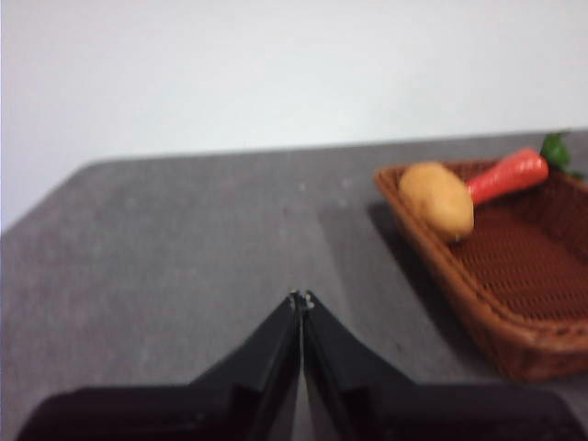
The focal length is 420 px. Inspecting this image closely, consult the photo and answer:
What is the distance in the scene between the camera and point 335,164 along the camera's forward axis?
2.195ft

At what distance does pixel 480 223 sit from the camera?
0.450 meters

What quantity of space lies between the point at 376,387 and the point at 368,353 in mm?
34

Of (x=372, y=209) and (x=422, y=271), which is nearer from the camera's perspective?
(x=422, y=271)

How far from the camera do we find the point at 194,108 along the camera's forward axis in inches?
27.91

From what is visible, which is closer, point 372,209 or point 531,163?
point 531,163

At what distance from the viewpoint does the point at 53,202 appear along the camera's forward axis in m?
0.568

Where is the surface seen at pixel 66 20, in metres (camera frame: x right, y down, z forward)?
(-0.354, -0.303, 0.631)

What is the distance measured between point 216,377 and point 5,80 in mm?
776

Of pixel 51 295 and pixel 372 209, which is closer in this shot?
pixel 51 295

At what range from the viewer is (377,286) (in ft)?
1.234

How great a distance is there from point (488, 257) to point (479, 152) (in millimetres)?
367

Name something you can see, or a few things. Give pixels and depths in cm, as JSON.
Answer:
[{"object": "wicker basket", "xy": [515, 294], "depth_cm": 34.1}]

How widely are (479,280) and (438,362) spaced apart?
10.0 cm

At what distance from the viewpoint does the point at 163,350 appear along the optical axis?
1.024 feet

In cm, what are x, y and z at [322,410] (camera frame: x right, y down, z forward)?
(0.5, 4.2, 9.4)

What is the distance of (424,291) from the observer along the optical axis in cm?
36.7

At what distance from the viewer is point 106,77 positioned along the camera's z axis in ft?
2.209
